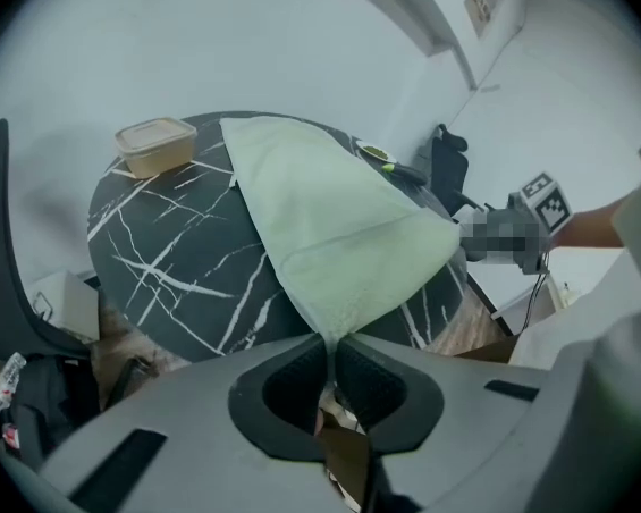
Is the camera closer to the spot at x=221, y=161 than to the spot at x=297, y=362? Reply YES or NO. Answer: NO.
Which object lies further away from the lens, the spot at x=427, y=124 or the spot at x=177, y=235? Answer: My answer is the spot at x=427, y=124.
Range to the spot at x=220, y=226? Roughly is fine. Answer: Around 17cm.
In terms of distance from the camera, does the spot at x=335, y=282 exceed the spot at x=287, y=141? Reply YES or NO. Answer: NO.
